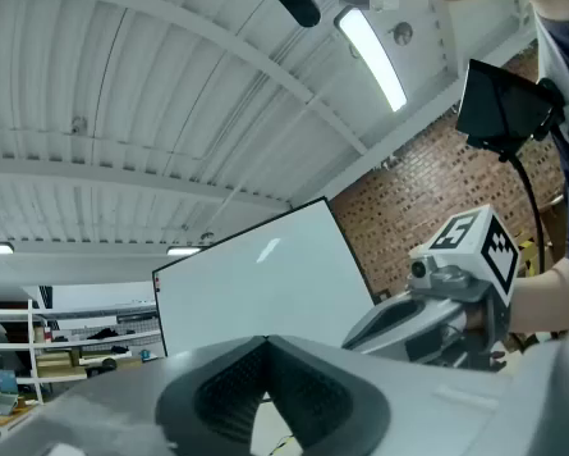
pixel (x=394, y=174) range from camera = 2.24 meters
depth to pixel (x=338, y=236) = 0.93 meters
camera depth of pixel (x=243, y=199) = 2.53 meters
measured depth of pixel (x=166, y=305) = 0.93 meters
